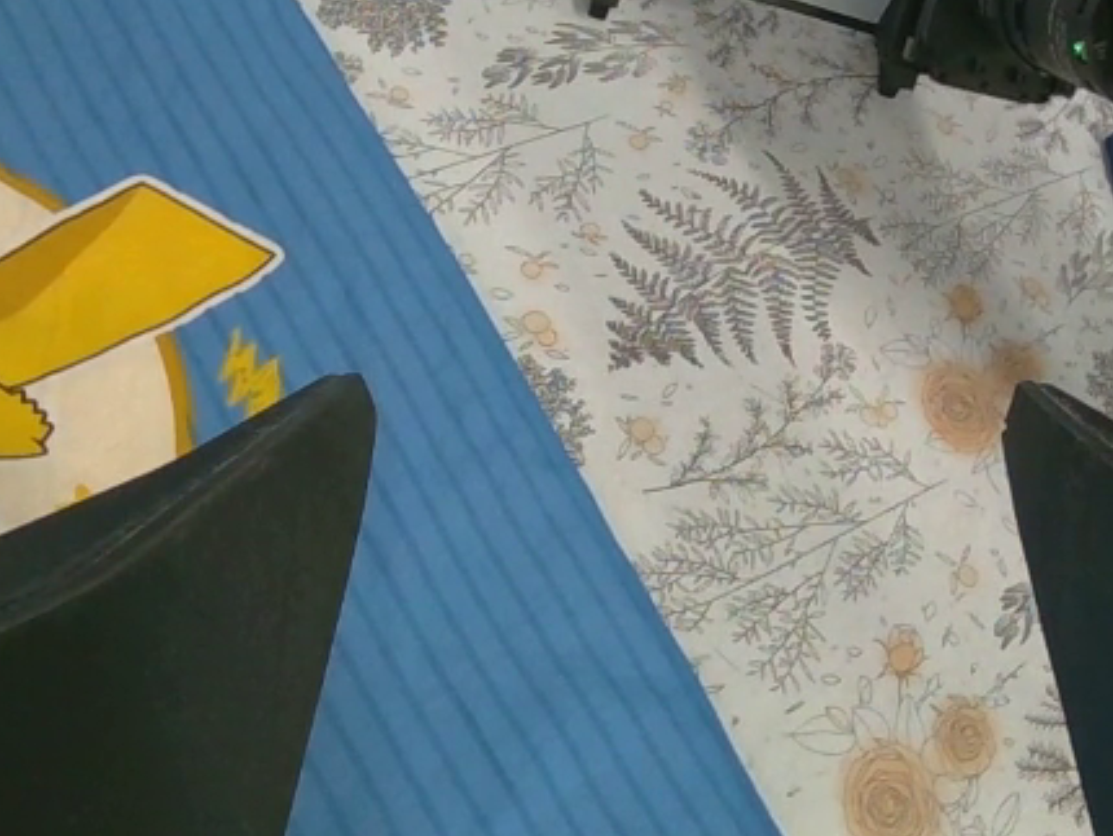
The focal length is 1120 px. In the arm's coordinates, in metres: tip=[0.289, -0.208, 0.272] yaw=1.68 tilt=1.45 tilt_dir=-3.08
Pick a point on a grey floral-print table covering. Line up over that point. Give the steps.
Grey floral-print table covering: at (782, 257)
Going straight down, the gripper lands at: (415, 725)
Offset right in the image ≈ 0.137 m
Offset up in the image ≈ 0.211 m
Image right, in the arm's axes = (cos(yaw), sin(yaw)) = (cos(1.68), sin(1.68)) = (-0.109, 0.994)
Image up, in the arm's axes = (-sin(yaw), cos(yaw)) = (-0.994, -0.109)
Move = offset right × image right + offset up × image up = 0.137 × (-0.109, 0.994) + 0.211 × (-0.994, -0.109) = (-0.225, 0.113) m
New position = tip + move = (0.289, -0.208) + (-0.225, 0.113) = (0.064, -0.095) m
Distance to move = √((-0.225)² + 0.113²) = 0.252 m
Lined up already (within 0.02 m)? 0.252 ≥ 0.02, so no
